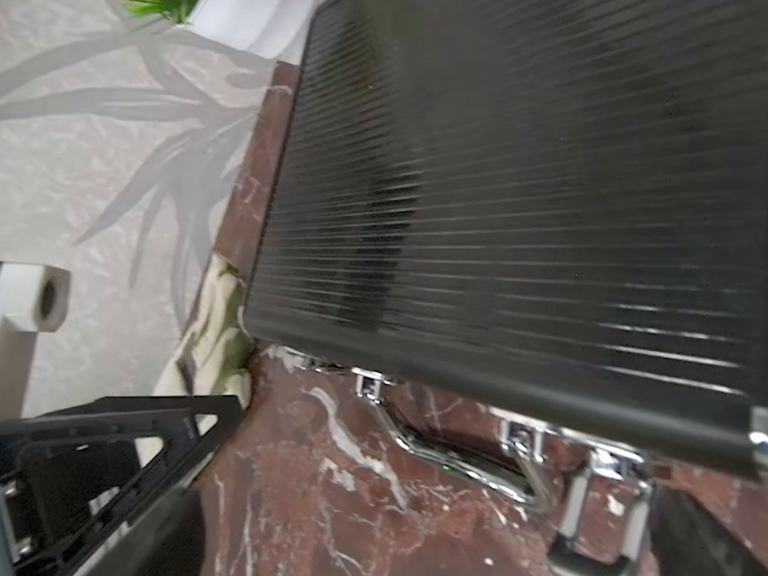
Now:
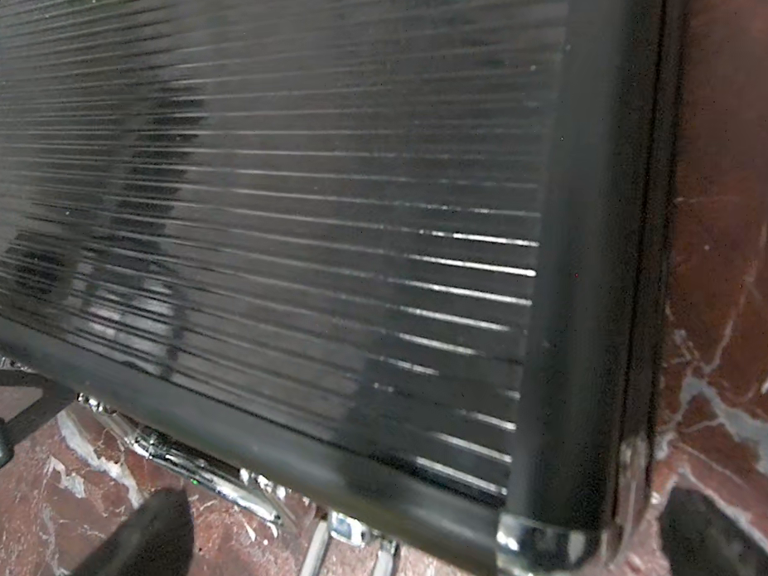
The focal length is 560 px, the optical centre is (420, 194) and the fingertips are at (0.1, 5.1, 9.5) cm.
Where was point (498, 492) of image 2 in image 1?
[747, 397]
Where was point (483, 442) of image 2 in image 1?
[729, 359]
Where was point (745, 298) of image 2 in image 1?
out of view
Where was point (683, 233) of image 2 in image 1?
out of view
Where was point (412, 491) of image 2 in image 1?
[666, 409]
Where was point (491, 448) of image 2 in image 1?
[736, 362]
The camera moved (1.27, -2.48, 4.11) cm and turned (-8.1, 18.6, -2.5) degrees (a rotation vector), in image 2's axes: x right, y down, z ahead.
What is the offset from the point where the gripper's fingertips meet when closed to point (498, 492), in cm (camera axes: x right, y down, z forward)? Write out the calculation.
Match in image 1: (747, 397)
Lens distortion: small
Corrected for the turn = (747, 397) rotated by (8.1, -18.6, 2.5) degrees = (522, 301)
Parallax in y = 301 - 492 = -191 px
Pixels from centre = 301 - 194 = 107 px
Depth = (focal length × move down - pixels from centre × move ahead) / parallax = (560 × (-2.48) - 107 × 4.11) / (-191) = (-1388.8 - 439.77) / (-191) = -1828.57 / (-191) = 9.6 cm
Right of the camera ≈ 1.3 cm
Down from the camera ≈ 4.8 cm
Offset = (right, down, depth) - fingertips = (1.3, 4.8, 9.6) - (0.1, 5.1, 9.5) = (1.2, -0.3, 0.1) cm
Is that point where the fingertips would close? yes
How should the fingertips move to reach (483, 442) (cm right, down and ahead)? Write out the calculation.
Match in image 1: (729, 359)
Lens distortion: small
Corrected for the turn = (729, 359) rotated by (8.1, -18.6, 2.5) degrees = (511, 270)
Parallax in y = 270 - 442 = -172 px
Pixels from centre = 270 - 194 = 76 px
Depth = (focal length × move down - pixels from centre × move ahead) / parallax = (560 × (-2.48) - 76 × 4.11) / (-172) = (-1388.8 - 312.36) / (-172) = -1701.16 / (-172) = 9.9 cm
Right of the camera ≈ 1.1 cm
Down from the camera ≈ 4.1 cm
Offset = (right, down, depth) - fingertips = (1.1, 4.1, 9.9) - (0.1, 5.1, 9.5) = (1.0, -1.0, 0.4) cm
Is that point where the fingertips would close? maybe
